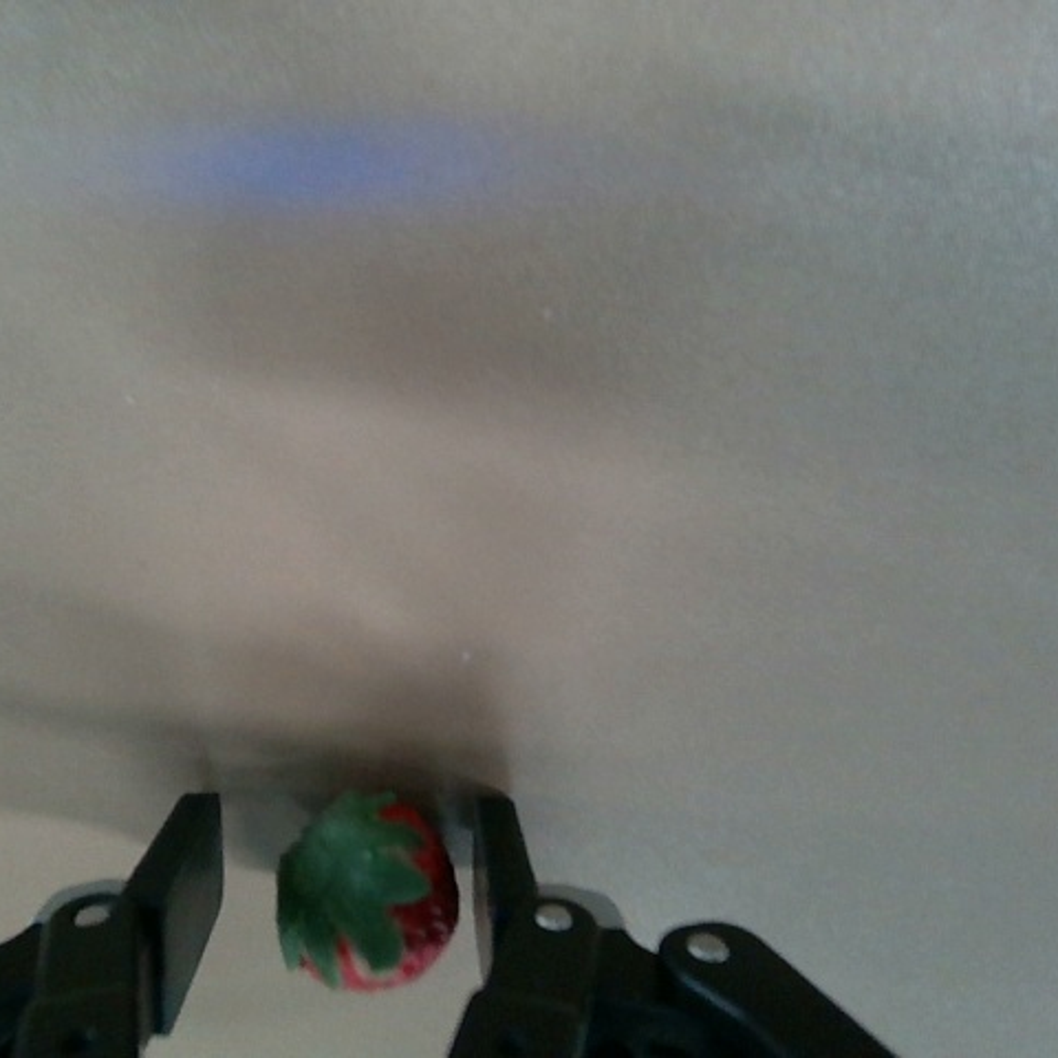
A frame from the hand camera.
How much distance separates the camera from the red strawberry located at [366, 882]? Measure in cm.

13.5 cm.

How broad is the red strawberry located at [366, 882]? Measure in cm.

3.0 cm.

